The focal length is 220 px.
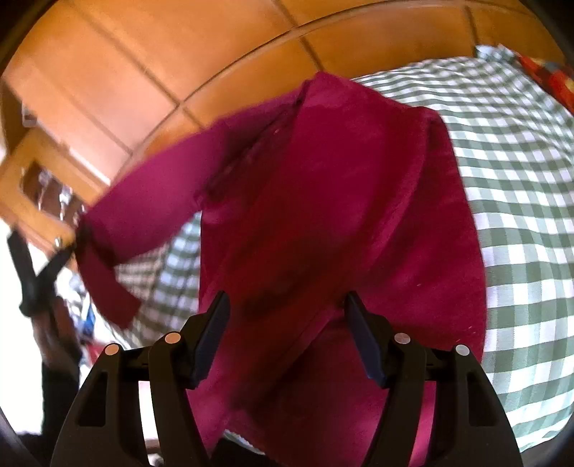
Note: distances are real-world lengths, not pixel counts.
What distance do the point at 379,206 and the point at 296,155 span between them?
97mm

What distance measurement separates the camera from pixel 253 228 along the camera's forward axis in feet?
0.58

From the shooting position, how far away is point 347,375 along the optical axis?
107mm

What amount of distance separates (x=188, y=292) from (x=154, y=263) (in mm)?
163

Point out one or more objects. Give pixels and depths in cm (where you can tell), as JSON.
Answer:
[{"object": "garment", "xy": [340, 215], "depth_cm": 15.5}, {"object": "checked sheet", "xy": [520, 179]}]

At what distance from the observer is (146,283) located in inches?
13.97

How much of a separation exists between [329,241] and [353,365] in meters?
0.08

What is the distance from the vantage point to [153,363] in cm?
5.9

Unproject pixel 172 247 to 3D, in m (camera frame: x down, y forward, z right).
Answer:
(0.012, 0.314, -0.177)

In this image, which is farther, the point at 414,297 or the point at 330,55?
the point at 330,55

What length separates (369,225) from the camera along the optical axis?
0.466 ft

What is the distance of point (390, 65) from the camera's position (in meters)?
0.33

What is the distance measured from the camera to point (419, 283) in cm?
11.9

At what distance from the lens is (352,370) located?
108 mm

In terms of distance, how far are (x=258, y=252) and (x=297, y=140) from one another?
0.403ft

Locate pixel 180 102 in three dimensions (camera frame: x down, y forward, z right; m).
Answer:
(-0.400, 0.505, -0.309)

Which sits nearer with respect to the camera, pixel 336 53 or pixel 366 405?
pixel 366 405
